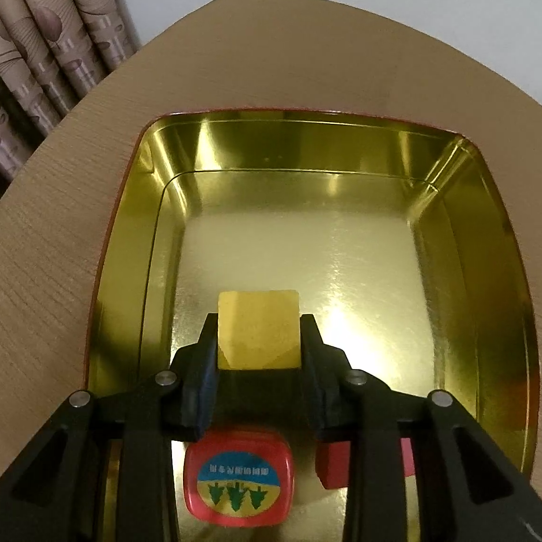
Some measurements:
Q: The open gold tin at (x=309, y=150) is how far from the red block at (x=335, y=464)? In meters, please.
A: 0.150m
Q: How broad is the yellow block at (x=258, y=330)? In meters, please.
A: 0.029m
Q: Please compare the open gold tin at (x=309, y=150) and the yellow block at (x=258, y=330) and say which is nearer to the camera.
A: the yellow block
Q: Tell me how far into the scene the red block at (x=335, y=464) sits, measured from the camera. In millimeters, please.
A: 91mm
